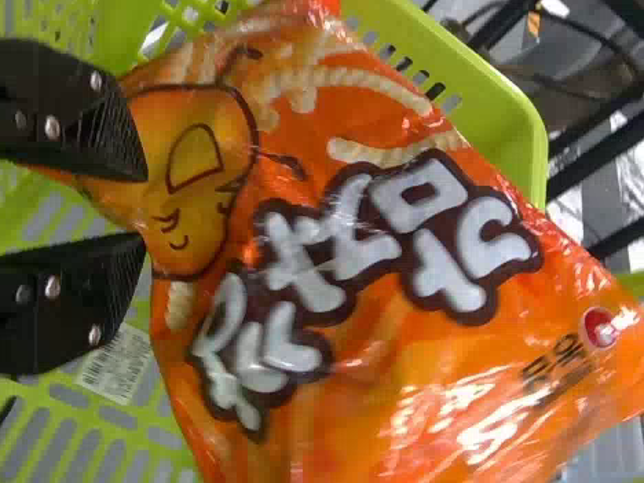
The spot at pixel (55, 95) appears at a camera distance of 5.1 inches.
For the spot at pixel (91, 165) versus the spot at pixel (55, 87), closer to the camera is the spot at pixel (55, 87).
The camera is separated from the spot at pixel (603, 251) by 73.7 inches.
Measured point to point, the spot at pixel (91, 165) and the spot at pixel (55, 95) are 1.0 inches apart.
